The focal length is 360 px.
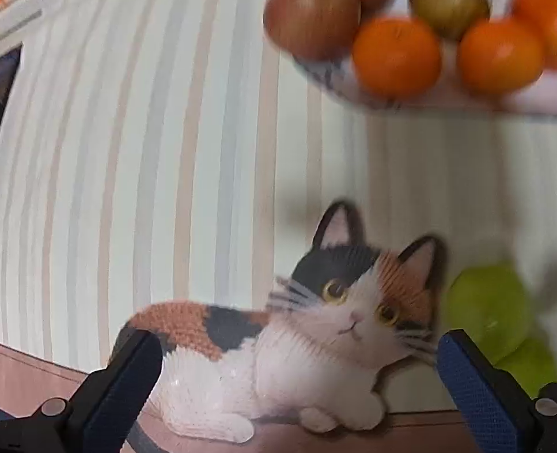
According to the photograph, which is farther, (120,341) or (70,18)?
(70,18)

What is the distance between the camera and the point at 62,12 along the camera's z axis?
13.93 inches

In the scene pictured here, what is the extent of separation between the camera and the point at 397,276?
22.8cm

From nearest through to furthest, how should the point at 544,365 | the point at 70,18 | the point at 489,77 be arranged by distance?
the point at 544,365 < the point at 489,77 < the point at 70,18

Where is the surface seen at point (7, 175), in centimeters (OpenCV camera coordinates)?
(-32.4, -6.1, 32.8)

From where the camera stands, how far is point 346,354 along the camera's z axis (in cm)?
22.8

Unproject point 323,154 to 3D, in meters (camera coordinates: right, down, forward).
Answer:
(0.032, -0.052, 0.251)

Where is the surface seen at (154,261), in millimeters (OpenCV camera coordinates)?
(-99, 28, 268)

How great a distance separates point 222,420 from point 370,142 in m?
0.237

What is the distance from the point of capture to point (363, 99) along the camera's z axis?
225 millimetres

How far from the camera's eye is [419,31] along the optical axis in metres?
0.192

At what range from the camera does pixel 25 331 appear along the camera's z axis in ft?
0.962

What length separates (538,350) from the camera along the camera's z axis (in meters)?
0.168

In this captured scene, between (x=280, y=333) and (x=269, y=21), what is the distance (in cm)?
21.2

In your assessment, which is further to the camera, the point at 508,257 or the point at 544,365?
the point at 508,257

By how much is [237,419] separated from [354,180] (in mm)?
197

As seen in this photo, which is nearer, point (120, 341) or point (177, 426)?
point (177, 426)

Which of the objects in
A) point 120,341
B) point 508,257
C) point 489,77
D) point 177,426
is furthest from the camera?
point 120,341

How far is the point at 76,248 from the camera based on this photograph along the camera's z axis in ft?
0.944

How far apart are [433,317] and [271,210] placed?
13.8 cm

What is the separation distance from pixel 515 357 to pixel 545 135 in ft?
0.572

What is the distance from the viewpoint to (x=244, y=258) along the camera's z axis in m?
0.253

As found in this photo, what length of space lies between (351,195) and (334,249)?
3.9 cm
